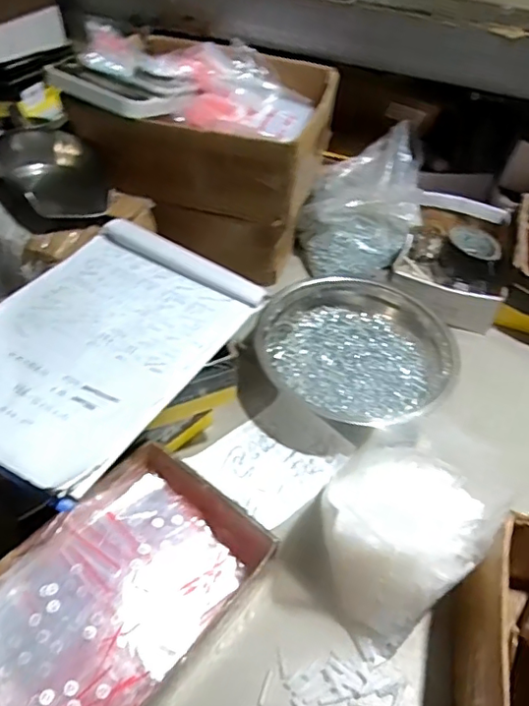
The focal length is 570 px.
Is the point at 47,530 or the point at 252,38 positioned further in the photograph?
the point at 252,38

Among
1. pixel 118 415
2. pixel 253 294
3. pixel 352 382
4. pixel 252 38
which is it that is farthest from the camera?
pixel 252 38

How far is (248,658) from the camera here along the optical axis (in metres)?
0.521

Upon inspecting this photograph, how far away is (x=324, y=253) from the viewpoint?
34.67 inches

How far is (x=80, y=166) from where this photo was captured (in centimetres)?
78.6

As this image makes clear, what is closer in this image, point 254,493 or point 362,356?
point 254,493

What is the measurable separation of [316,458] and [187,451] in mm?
152

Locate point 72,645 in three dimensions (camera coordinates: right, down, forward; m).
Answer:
(-0.160, 0.244, 0.473)

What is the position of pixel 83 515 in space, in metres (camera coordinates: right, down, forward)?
(-0.176, 0.158, 0.549)

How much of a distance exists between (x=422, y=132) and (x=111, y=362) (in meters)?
0.722

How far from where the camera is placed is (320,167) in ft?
2.871

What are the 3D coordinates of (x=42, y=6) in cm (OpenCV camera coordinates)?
(-33.4, -52.3, 85.5)

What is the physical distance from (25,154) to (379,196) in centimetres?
50.3

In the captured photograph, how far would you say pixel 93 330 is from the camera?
22.34 inches

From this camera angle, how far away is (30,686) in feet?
1.493

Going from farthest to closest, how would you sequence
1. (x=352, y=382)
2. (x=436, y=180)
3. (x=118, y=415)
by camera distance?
1. (x=436, y=180)
2. (x=352, y=382)
3. (x=118, y=415)

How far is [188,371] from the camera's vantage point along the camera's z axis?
1.761ft

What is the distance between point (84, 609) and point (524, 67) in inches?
36.83

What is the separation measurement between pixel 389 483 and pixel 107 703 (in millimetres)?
313

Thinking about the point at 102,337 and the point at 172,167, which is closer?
the point at 102,337

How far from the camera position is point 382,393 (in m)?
0.721

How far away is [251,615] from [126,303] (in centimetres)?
33.7

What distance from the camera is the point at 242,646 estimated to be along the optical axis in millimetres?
526
